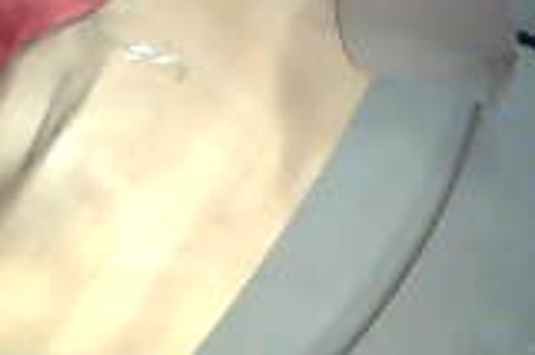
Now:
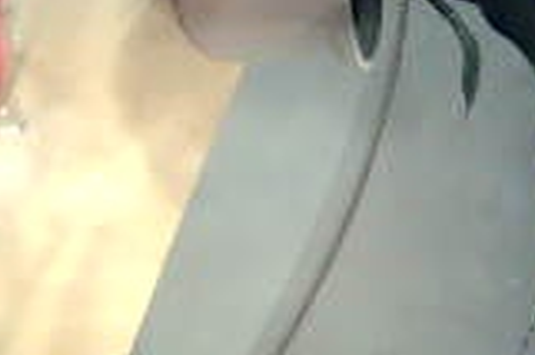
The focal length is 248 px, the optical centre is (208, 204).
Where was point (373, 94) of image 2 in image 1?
[455, 133]
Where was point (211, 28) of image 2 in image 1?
[375, 33]
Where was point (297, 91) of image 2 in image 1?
[380, 116]
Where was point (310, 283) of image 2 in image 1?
[367, 313]
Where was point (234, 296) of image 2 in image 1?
[282, 314]
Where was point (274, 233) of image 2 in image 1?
[338, 256]
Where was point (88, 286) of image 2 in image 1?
[183, 278]
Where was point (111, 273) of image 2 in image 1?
[209, 267]
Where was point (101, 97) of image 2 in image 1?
[262, 70]
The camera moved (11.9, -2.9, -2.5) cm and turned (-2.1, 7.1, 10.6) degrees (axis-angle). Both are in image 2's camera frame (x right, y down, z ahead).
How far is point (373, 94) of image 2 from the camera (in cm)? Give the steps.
In image 1: (455, 133)
Lens distortion: too large to triangulate
Depth by eye: about 63.5 cm
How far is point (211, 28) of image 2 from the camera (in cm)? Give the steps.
In image 1: (375, 33)
Lens distortion: too large to triangulate
Depth by eye: about 24.9 cm
